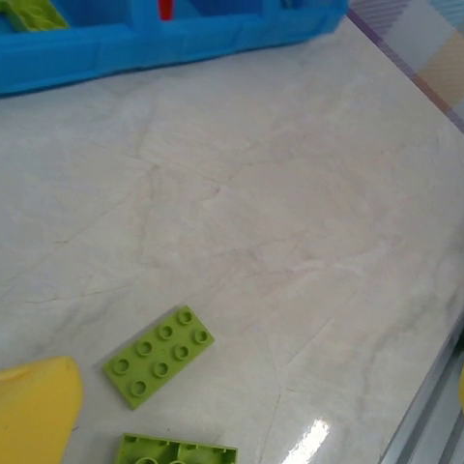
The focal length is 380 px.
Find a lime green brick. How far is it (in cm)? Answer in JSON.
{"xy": [140, 369], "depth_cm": 22.3}
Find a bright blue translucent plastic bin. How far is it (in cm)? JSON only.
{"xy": [114, 36], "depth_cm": 28.6}
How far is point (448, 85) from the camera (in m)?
0.645
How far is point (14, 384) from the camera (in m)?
0.074
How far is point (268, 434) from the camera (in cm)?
24.4
